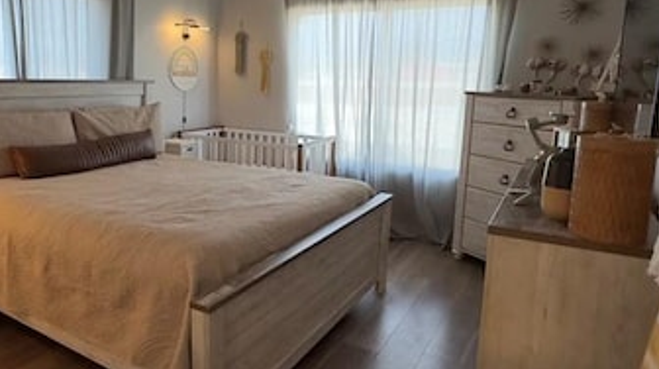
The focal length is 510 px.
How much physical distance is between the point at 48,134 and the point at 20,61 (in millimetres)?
590

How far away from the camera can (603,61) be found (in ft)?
12.3

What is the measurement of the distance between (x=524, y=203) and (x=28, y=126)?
8.57 feet

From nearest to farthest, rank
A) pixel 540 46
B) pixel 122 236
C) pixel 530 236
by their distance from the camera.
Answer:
pixel 530 236
pixel 122 236
pixel 540 46

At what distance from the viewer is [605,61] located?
3.74 m

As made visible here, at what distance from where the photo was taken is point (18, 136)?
2.69 meters

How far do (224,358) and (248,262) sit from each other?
353 millimetres

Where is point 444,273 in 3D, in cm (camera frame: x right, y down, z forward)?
(72, 58, 366)

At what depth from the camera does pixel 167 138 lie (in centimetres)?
444

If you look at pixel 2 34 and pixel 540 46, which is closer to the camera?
pixel 2 34

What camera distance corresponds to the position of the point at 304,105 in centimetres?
468

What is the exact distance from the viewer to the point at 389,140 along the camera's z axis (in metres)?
4.39

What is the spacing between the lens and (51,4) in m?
3.17

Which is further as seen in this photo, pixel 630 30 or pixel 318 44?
pixel 318 44

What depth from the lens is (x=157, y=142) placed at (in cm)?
370

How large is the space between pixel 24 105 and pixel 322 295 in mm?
2211

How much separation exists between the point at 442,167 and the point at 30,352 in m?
3.16

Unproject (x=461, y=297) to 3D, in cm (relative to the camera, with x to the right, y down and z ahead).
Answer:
(74, 66, 329)

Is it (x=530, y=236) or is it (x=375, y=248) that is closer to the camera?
(x=530, y=236)

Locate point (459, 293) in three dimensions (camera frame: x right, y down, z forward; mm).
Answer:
(747, 648, 3347)

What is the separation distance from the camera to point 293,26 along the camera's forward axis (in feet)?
14.9

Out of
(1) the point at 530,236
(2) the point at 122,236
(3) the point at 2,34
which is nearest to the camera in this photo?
(1) the point at 530,236

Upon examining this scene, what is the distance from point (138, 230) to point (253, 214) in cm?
50
